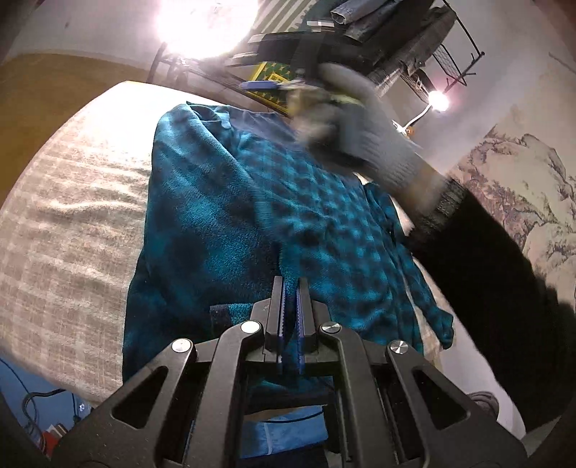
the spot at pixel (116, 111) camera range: 321 millimetres
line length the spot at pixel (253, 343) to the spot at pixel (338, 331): 33 millimetres
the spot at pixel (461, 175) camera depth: 1177 millimetres
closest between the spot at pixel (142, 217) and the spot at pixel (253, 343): the spot at pixel (253, 343)
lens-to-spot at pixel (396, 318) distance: 365 millimetres
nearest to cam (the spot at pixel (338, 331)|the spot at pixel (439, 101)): the spot at pixel (338, 331)
